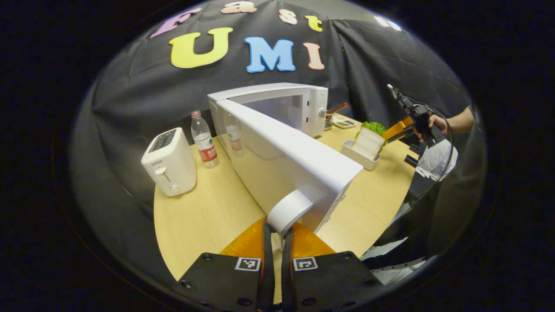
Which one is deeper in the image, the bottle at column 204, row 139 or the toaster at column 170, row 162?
the bottle
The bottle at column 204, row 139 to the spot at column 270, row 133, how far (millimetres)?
around 383 mm
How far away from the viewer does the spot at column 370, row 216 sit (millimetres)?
around 293 mm
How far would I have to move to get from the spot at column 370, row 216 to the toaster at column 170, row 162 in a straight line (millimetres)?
around 584 mm
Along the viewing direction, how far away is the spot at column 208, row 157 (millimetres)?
around 468 mm
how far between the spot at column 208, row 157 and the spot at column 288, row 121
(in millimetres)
around 400 mm
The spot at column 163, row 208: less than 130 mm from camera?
no
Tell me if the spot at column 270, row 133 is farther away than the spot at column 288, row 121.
no
